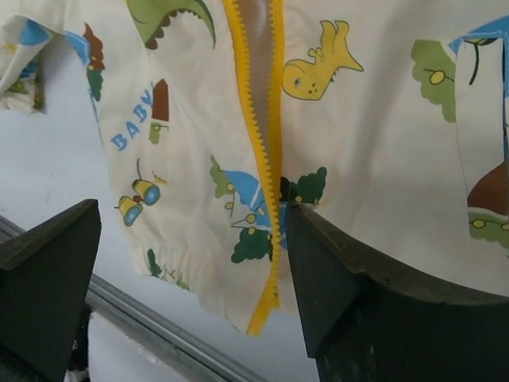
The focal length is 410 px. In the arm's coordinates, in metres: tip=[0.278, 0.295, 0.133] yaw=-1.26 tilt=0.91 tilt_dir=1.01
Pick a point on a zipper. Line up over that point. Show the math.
Zipper: pixel (268, 166)
Going straight down, the gripper lands at: (313, 162)
Offset right in the image ≈ -0.021 m
Offset up in the image ≈ -0.003 m
Image right, in the arm's axes = (cos(yaw), sin(yaw)) = (cos(-1.26), sin(-1.26)) = (0.306, -0.952)
Image up, in the arm's axes = (-sin(yaw), cos(yaw)) = (0.952, 0.306)
Move = offset right × image right + offset up × image up = -0.021 × (0.306, -0.952) + (-0.003) × (0.952, 0.306) = (-0.009, 0.019) m
Goal = tip + move = (0.278, 0.295) + (-0.009, 0.019) = (0.269, 0.314) m
Distance to move = √((-0.009)² + 0.019²) = 0.021 m
Lined up before the move (within 0.02 m)? 0.021 ≥ 0.02, so no
